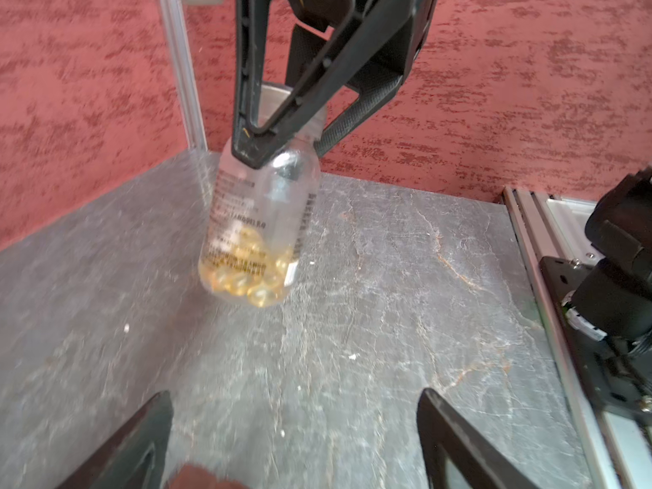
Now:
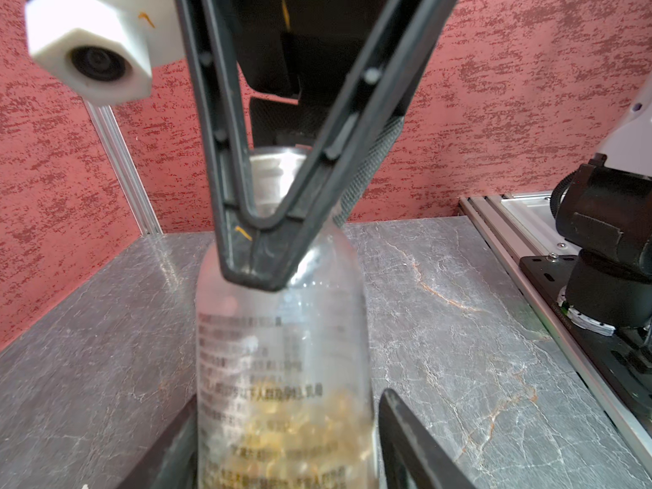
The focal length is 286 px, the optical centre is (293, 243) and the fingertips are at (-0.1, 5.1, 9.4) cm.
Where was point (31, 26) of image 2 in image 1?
out of view
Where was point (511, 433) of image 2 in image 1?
[475, 386]
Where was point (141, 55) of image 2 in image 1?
out of view
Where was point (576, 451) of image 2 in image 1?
[525, 413]
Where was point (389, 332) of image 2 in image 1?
[395, 286]
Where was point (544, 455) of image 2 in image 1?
[496, 409]
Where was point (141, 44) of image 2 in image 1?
out of view
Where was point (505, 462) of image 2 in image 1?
[461, 404]
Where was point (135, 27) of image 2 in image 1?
out of view
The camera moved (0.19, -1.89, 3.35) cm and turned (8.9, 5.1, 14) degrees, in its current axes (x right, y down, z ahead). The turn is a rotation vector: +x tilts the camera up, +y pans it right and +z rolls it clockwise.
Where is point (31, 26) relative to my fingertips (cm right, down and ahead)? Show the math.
Match in image 1: out of view, so can't triangulate
Estimated depth ≈ 9.6 cm
Right of the camera ≈ -8.9 cm
Down from the camera ≈ -6.9 cm
Offset = (right, down, depth) − fingertips = (-8.9, -6.9, 9.6) − (-0.1, 5.1, 9.4) = (-8.8, -12.0, 0.2) cm
Between the fingers? no
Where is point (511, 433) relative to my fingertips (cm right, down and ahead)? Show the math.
Match in image 1: (475, 386)
Lens distortion: small
With the camera's turn undone = (475, 386) rotated by (-8.9, -5.1, -14) degrees = (488, 387)
Disparity in y = 387 − 433 = -46 px
Pixels from centre = 387 − 243 = 144 px
Depth = (focal length × move down − pixels from centre × move ahead) / disparity = (286 × (-1.89) − 144 × 3.35) / (-46) = (-540.54 − 482.4) / (-46) = -1022.94 / (-46) = 22.2 cm
Right of the camera ≈ 17.0 cm
Down from the camera ≈ 13.8 cm
Offset = (right, down, depth) − fingertips = (17.0, 13.8, 22.2) − (-0.1, 5.1, 9.4) = (17.1, 8.7, 12.8) cm
Between the fingers? no
